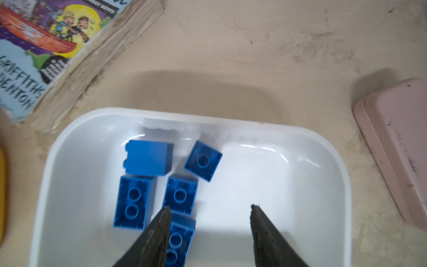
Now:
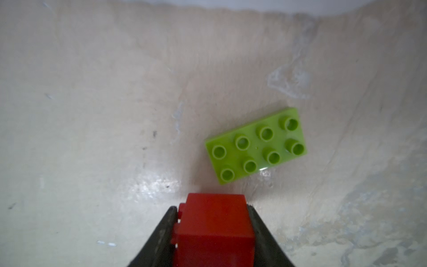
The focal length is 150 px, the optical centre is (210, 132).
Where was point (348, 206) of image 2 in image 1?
out of view
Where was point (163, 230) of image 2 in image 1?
on the gripper
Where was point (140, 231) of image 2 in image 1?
out of view
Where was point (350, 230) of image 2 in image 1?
out of view
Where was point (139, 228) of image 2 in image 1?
out of view
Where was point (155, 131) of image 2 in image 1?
out of view
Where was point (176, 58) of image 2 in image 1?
out of view
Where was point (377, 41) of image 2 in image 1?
out of view
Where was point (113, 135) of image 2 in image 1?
out of view
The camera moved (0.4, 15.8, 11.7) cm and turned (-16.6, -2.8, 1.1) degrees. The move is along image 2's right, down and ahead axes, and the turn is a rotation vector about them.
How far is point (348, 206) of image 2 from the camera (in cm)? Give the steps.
Match in image 1: out of view, so can't triangulate
Depth ≈ 12.2 cm
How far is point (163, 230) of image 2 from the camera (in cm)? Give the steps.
Match in image 1: it moves with the camera, so can't triangulate
Depth ≈ 7.4 cm
